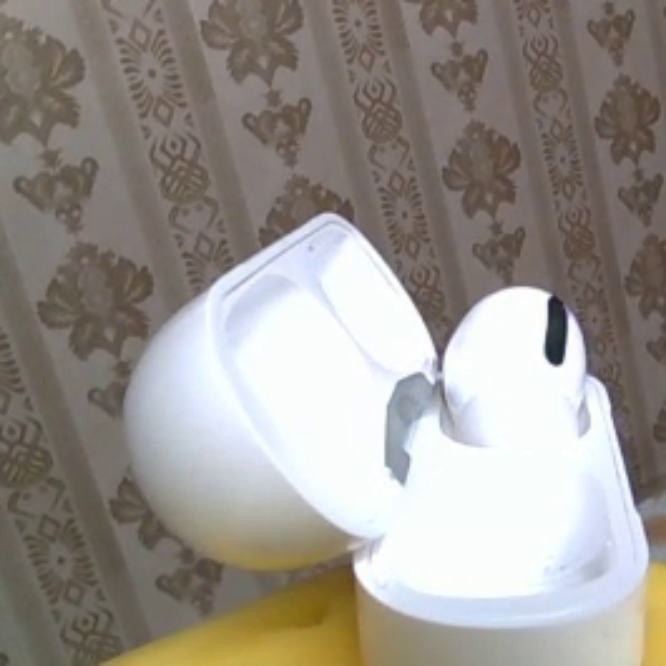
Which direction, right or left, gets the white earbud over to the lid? left
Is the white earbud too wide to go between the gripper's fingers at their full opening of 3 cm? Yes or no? No.
